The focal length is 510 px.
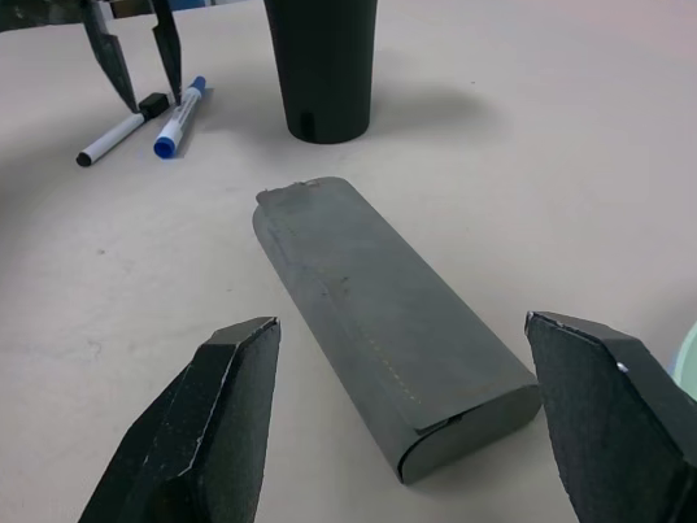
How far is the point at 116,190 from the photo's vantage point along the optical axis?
1.033 ft

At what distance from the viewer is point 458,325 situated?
0.580ft

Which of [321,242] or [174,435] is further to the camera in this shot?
[321,242]

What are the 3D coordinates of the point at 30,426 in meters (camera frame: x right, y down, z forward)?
(-0.119, 0.062, 0.188)

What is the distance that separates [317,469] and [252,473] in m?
0.094

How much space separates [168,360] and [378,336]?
9.4cm

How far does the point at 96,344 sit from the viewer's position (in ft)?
0.717

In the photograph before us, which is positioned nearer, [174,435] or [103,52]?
[174,435]

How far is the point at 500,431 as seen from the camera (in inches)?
6.56

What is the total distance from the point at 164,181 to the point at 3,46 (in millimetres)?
368

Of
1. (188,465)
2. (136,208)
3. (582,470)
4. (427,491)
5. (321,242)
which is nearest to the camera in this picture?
(188,465)

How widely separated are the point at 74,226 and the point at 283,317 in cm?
14.5

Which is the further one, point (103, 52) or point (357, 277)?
point (103, 52)

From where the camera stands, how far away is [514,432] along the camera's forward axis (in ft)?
0.567

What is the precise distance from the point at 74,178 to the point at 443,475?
0.949 feet

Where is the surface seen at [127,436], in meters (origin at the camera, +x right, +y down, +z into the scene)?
(-0.028, 0.022, 0.064)

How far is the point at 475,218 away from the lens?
27.5cm

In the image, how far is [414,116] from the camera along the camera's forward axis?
0.374 metres

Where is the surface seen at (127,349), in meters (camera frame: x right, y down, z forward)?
(-0.094, 0.038, 0.215)

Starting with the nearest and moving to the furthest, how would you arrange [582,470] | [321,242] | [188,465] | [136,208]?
1. [188,465]
2. [582,470]
3. [321,242]
4. [136,208]

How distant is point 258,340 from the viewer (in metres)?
0.089

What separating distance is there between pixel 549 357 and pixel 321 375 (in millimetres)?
122

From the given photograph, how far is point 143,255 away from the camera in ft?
0.869
